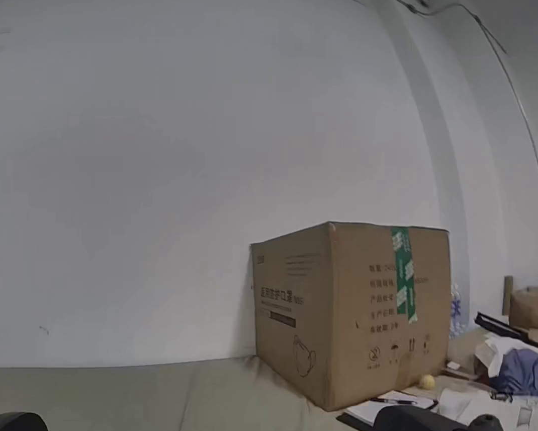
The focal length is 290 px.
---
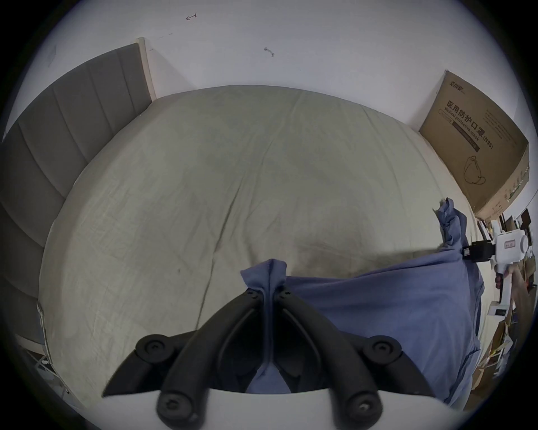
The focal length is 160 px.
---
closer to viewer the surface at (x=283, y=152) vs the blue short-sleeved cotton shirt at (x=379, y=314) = the blue short-sleeved cotton shirt at (x=379, y=314)
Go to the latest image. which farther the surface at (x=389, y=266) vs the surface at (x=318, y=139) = the surface at (x=318, y=139)
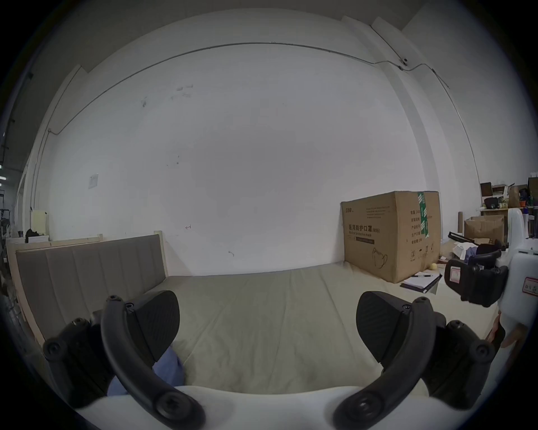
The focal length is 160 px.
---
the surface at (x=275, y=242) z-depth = 3.9 feet
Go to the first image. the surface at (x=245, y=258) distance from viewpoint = 4.1 feet
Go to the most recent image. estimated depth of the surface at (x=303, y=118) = 4.1 feet
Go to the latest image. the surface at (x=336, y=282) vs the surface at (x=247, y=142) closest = the surface at (x=336, y=282)
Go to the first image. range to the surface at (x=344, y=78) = 5.7 feet
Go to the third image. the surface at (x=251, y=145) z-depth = 3.9 feet
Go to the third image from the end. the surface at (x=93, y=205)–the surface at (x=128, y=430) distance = 2.9 feet
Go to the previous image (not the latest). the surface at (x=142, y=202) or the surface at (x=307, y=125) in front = the surface at (x=142, y=202)
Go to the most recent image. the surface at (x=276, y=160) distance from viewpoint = 4.0 feet
